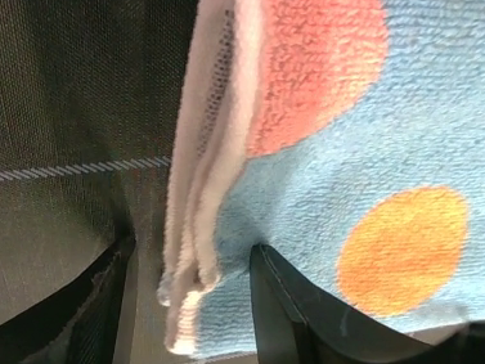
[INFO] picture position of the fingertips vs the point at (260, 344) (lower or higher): higher
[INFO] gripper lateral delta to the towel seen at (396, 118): right by 49 millimetres
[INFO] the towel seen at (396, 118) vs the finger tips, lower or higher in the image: higher
